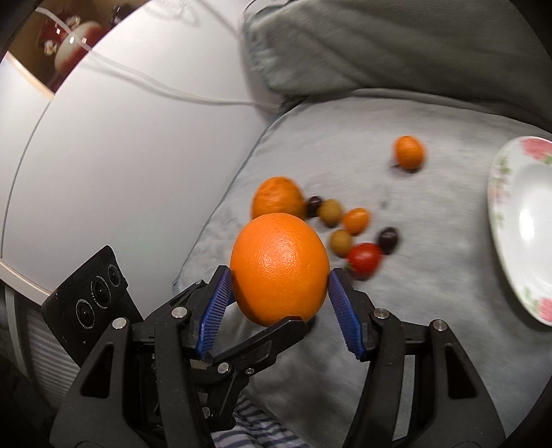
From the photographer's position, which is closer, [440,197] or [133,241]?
[440,197]

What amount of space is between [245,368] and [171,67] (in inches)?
16.26

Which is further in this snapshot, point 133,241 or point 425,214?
point 133,241

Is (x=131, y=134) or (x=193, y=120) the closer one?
(x=131, y=134)

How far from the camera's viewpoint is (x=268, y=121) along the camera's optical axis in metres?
0.423

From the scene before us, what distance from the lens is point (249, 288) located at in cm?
11.5

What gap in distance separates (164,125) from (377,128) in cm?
33.2

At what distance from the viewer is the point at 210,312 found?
79 millimetres

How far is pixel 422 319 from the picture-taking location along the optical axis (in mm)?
128

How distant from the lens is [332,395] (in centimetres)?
13.4

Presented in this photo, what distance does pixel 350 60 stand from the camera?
0.243 meters

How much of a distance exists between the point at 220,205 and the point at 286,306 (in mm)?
302

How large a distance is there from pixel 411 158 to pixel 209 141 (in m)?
0.327

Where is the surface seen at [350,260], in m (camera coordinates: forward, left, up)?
(0.171, -0.062, -0.036)

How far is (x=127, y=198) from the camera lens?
29.0 centimetres

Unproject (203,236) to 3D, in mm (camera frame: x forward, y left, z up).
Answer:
(368, 134, -34)

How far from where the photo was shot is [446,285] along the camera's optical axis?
12.8 cm
